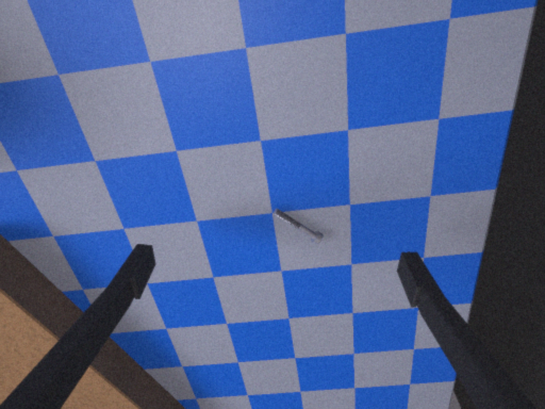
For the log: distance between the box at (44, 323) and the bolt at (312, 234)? Around 5.4 inches
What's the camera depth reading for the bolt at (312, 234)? Around 6.6 inches
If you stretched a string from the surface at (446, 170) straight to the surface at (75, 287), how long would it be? Around 7.5 inches
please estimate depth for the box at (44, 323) Around 7.0 inches
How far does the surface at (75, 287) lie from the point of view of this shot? Around 7.5 inches
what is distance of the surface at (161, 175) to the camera Around 6.2 inches
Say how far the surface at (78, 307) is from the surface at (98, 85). Around 4.9 inches
